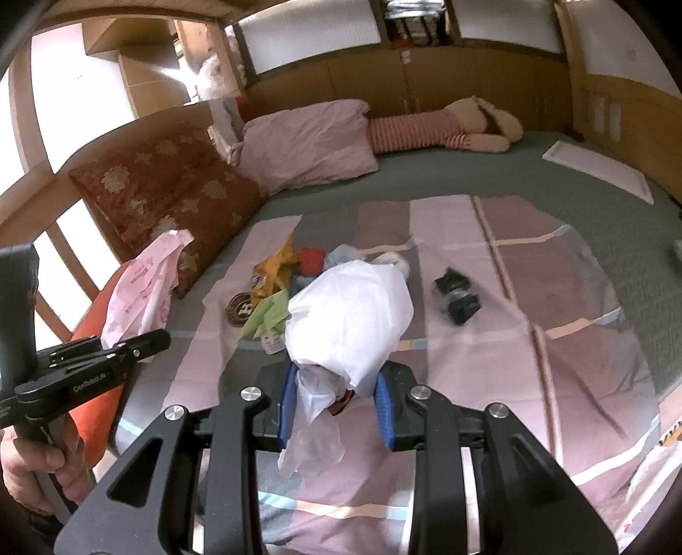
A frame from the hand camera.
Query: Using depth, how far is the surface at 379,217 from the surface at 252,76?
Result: 1263 millimeters
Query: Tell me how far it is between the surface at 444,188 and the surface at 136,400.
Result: 821 millimeters
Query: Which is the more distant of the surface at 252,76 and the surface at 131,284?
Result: The surface at 252,76
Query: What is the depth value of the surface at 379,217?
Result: 565 millimeters
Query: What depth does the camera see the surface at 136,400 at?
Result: 320 millimeters
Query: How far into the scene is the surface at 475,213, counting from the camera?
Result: 488 millimeters
